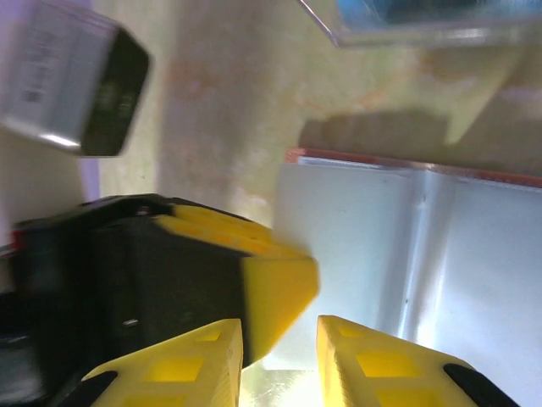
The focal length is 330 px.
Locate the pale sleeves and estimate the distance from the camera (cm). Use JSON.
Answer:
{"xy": [356, 237], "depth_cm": 13.3}

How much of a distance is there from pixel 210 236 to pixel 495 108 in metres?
0.112

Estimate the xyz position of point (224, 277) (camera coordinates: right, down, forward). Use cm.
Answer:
(-1.5, 2.2, 10.0)

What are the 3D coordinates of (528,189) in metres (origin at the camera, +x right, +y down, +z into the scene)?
(0.083, -0.005, 0.106)

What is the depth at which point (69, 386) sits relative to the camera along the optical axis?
94 mm

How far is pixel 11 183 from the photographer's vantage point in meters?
0.103

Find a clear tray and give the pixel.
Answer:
(423,21)

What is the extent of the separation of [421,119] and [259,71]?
11.4cm

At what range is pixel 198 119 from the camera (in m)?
0.274

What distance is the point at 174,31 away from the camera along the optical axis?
0.957ft

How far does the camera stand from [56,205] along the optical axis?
117 millimetres

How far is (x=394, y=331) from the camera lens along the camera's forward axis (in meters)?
0.147

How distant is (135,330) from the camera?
103 millimetres

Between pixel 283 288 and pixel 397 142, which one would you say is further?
pixel 397 142

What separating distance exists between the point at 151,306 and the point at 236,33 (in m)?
0.196

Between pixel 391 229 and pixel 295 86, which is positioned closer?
pixel 391 229

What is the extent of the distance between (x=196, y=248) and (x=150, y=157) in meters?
0.290

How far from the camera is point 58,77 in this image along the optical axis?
93 mm
